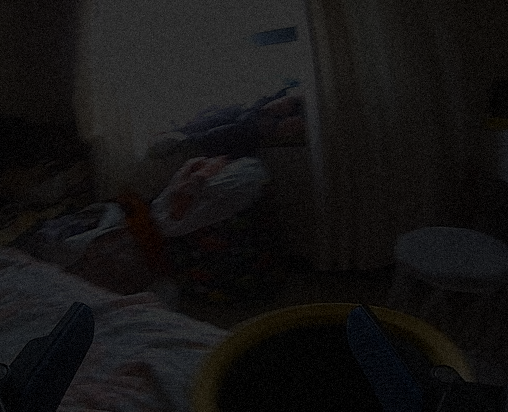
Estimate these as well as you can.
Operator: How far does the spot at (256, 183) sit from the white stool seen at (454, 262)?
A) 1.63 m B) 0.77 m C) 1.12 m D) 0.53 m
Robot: B)
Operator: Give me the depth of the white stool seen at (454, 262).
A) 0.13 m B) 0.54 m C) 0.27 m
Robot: B)
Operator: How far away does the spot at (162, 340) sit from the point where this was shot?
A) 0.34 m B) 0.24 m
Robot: A)
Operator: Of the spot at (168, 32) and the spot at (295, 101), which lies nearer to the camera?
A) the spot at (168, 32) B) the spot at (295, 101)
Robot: B)
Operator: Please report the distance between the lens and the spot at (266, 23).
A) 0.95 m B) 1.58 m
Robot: B)
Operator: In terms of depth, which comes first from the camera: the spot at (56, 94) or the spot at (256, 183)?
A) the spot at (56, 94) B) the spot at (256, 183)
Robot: B)
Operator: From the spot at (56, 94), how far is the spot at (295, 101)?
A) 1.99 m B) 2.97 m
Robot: A)
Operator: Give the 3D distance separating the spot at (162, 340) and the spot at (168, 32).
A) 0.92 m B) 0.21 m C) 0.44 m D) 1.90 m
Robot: D)
